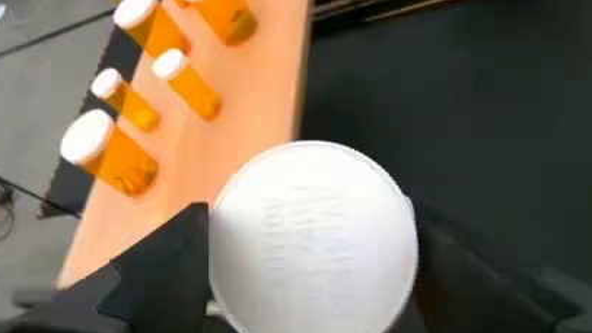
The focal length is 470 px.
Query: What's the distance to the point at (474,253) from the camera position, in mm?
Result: 80 mm
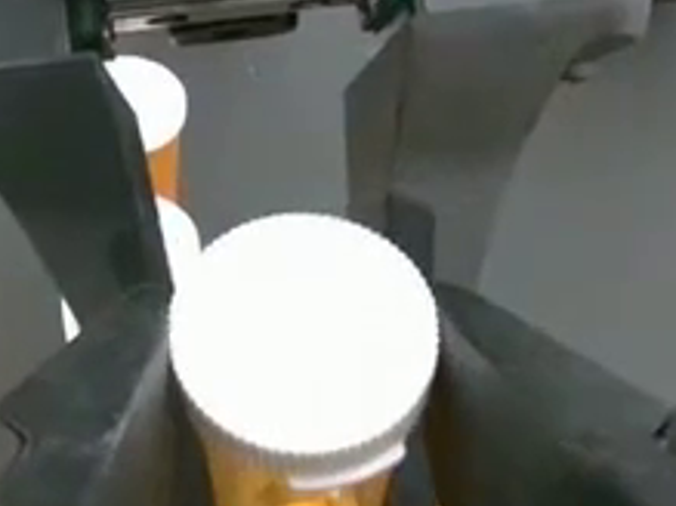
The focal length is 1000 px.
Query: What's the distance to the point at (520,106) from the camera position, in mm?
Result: 125 mm
